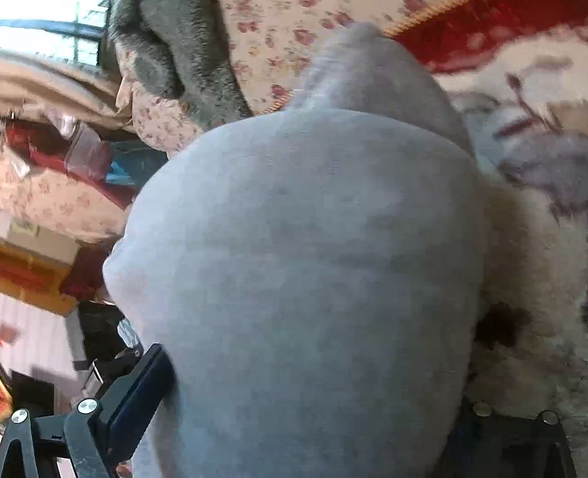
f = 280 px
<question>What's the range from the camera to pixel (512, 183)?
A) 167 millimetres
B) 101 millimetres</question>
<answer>B) 101 millimetres</answer>
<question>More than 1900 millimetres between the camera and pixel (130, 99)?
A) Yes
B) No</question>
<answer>B) No</answer>
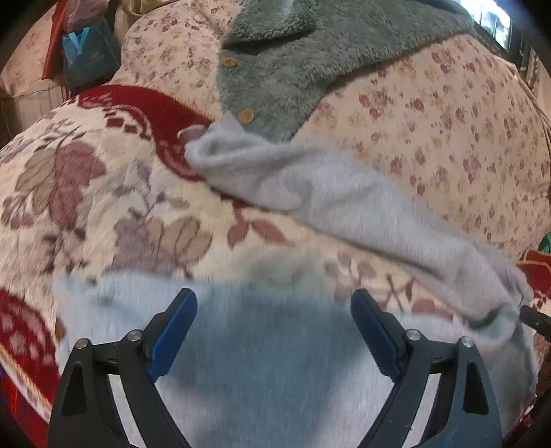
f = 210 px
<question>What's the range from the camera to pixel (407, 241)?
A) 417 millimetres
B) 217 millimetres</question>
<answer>B) 217 millimetres</answer>
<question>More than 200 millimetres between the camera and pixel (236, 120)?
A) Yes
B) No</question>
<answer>A) Yes</answer>
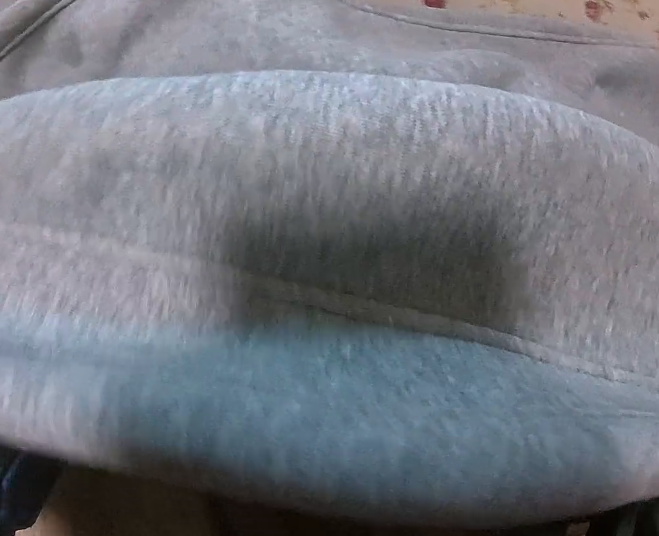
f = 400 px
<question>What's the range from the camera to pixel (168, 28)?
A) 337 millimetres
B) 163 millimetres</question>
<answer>B) 163 millimetres</answer>
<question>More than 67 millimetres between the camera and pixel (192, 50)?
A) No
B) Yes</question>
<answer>B) Yes</answer>
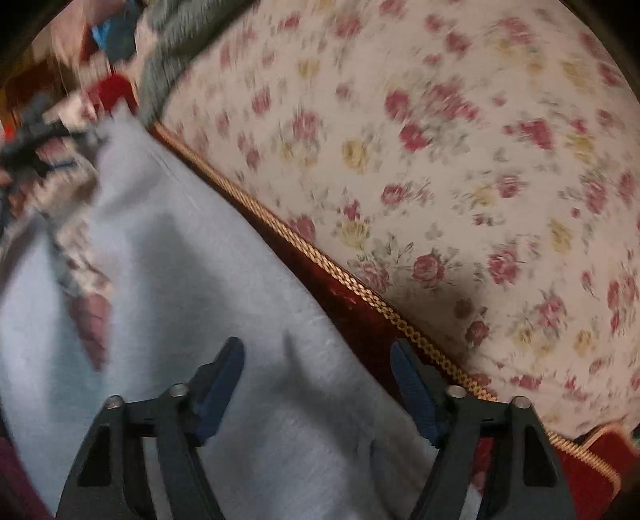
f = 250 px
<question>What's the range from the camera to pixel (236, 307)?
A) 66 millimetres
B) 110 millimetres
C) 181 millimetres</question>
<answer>C) 181 millimetres</answer>
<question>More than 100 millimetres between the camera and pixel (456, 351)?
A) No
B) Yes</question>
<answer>B) Yes</answer>
